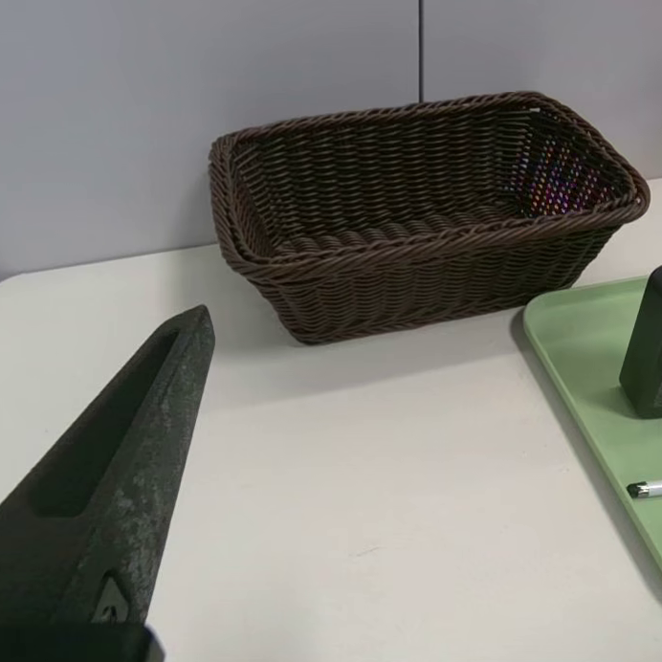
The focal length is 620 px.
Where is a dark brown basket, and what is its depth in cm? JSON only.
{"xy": [416, 213], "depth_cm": 57.1}
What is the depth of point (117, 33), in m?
0.44
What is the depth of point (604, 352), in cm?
44.5
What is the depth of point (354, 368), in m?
0.45
